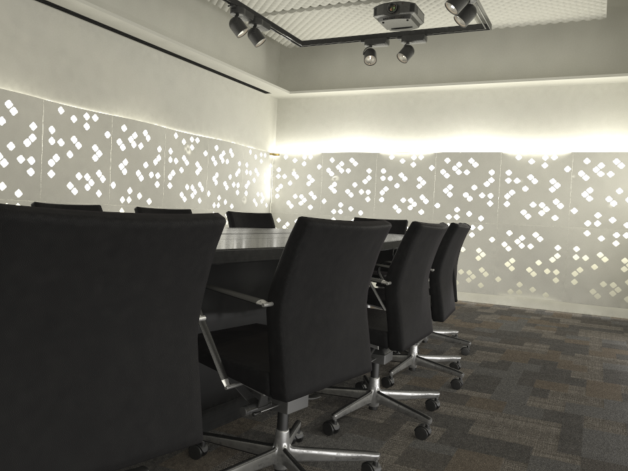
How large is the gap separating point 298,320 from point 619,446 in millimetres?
1389

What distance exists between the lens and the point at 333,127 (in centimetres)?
626

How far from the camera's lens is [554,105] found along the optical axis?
5.34 m

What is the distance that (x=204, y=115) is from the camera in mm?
5369

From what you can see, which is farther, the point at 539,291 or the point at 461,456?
the point at 539,291

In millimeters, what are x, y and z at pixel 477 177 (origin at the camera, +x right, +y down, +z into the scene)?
(1515, -539, 5488)

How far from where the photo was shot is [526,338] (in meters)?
4.00

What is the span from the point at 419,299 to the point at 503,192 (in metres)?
3.55

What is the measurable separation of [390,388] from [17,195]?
2.60m

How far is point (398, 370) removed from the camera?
271 cm

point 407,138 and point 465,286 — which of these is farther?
point 407,138

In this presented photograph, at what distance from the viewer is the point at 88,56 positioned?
4.12 metres

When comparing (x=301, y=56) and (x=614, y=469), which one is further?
(x=301, y=56)

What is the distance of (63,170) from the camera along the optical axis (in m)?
3.90

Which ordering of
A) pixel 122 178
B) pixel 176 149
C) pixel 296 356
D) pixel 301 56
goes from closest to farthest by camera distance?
pixel 296 356 → pixel 122 178 → pixel 176 149 → pixel 301 56

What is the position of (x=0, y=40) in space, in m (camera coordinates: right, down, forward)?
(-1.88, -1.17, 3.50)

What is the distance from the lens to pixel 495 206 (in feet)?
17.8

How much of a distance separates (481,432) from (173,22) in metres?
4.11

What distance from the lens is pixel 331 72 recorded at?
6.27 m

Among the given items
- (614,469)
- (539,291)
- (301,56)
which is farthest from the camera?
(301,56)

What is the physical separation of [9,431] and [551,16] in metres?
5.16

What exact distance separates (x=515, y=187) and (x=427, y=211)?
83cm

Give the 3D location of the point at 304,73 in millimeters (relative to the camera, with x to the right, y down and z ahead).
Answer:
(-102, -1762, 6406)
